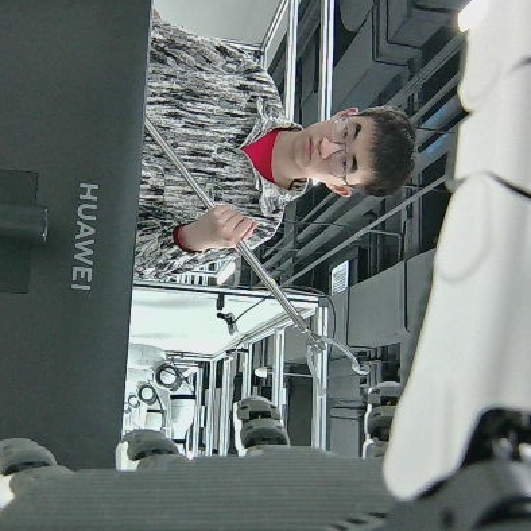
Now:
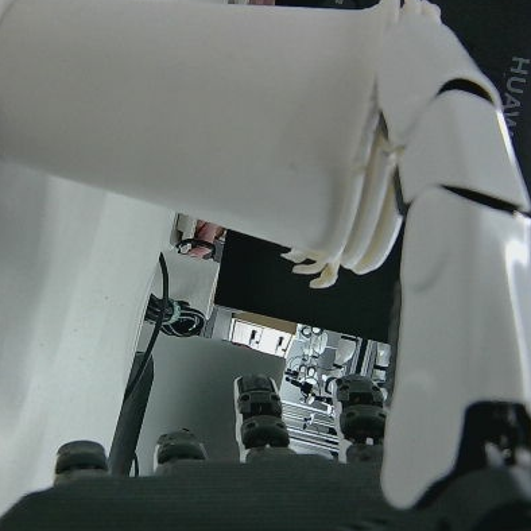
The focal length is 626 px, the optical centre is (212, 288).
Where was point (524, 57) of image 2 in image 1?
[92, 182]
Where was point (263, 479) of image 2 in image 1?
on the gripper
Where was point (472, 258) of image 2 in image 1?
moved
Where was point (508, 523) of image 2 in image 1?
on the gripper
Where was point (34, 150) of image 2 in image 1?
out of view
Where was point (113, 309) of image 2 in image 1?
out of view
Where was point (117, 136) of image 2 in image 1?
out of view
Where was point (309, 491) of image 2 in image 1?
on the gripper
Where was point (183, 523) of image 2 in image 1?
on the gripper
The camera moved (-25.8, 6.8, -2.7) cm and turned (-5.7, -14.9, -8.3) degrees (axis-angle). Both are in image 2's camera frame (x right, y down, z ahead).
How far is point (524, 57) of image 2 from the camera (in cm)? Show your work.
Same point in image 1: (92, 182)
Lens distortion: small
Without the rotation = (92, 182) rotated by (5.7, 14.9, 8.3) degrees = (276, 114)
Shift in x = 276 - 524 = -248 px
Pixels from centre = 276 - 212 = 64 px
Depth = (focal length × move right - pixels from centre × move ahead) / shift = (626 × (-25.8) - 64 × (-2.7)) / (-248) = (-16150.8 - (-172.8)) / (-248) = -15978 / (-248) = 64.4 cm
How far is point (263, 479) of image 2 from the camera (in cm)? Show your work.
Same point in image 1: it moves with the camera, so can't triangulate
Depth by eye ≈ 10.1 cm
